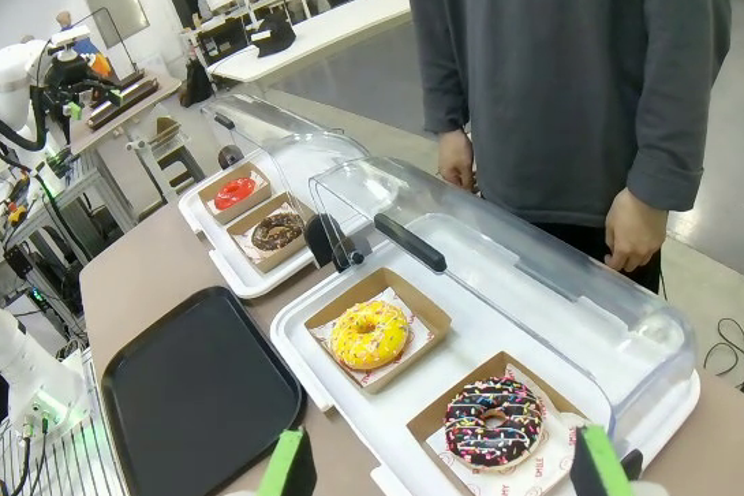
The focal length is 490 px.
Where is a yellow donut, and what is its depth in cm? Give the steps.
Position in the image: (370, 334)
Edge pixels: (343, 362), (398, 307)
Span in the image = sqrt((398 - 343)**2 + (362 - 307)**2) = 78 px
True span ~ 9.2 cm
Depth = focal length * true span / span in the image = 490 * 9.2 / 78 = 57.8 cm
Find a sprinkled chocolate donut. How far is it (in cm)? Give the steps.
Position in the image: (507, 399)
Edge pixels: (445, 423), (542, 423)
Span in the image = 542 - 445 = 97 px
True span ~ 9.0 cm
Depth = focal length * true span / span in the image = 490 * 9.0 / 97 = 45.5 cm
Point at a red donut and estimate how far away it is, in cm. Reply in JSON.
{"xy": [236, 190], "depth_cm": 88.9}
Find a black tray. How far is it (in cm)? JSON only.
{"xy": [199, 392], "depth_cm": 60.2}
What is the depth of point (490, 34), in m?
0.576
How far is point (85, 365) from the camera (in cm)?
89.4
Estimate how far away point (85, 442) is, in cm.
75.7
